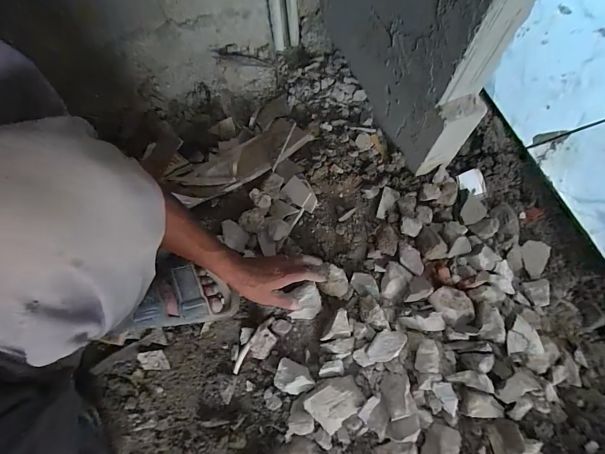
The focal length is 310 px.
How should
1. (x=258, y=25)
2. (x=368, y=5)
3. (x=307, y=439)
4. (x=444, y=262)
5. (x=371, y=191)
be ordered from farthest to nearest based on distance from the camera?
(x=258, y=25), (x=368, y=5), (x=371, y=191), (x=444, y=262), (x=307, y=439)

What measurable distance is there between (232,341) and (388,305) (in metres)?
0.28

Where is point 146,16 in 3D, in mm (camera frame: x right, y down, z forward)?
(-344, -464, 688)

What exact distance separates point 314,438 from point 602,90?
2.836 feet

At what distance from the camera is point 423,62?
19.43 inches

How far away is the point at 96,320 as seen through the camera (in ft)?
0.71

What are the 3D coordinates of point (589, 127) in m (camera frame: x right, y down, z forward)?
(0.557, -0.194, 0.607)

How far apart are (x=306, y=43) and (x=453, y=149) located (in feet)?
1.66

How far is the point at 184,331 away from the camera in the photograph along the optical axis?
540mm

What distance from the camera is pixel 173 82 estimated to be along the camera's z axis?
0.80 meters

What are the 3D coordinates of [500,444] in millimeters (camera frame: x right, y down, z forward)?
(290, 318, 457)

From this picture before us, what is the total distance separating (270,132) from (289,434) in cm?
59.5

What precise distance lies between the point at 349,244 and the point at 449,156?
0.837 ft

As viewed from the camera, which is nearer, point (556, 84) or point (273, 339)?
point (273, 339)

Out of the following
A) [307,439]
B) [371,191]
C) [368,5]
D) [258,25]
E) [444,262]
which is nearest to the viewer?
[307,439]

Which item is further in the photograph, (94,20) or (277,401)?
(94,20)

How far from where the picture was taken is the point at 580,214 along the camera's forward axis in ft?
1.79

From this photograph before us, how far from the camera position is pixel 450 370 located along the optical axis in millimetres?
498

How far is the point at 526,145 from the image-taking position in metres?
0.60

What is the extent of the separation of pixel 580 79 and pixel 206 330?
0.90 m

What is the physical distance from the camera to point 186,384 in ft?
1.70

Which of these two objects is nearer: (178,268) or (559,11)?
(178,268)

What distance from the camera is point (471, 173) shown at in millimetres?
628
